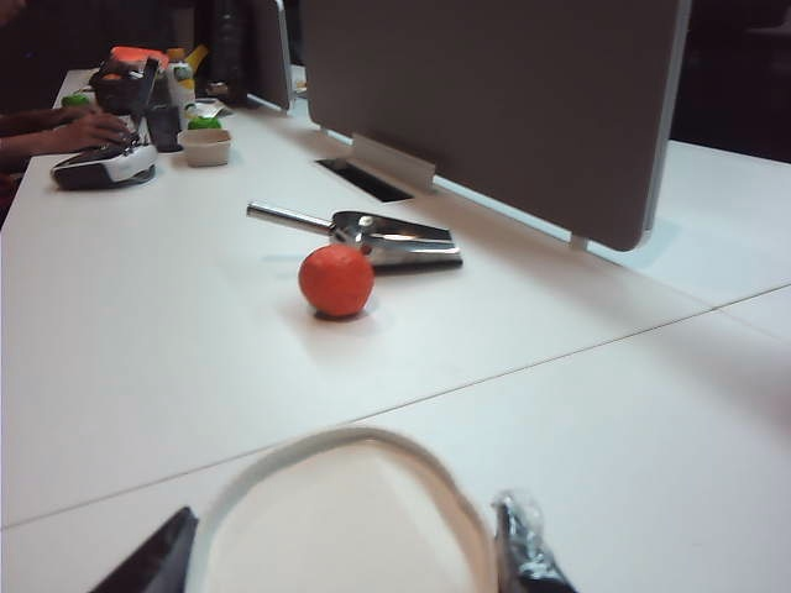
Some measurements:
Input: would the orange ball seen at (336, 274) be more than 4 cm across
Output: Yes
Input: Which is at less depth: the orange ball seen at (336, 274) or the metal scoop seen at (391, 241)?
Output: the orange ball
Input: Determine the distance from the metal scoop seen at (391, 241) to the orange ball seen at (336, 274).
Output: Somewhere around 14.0 cm.
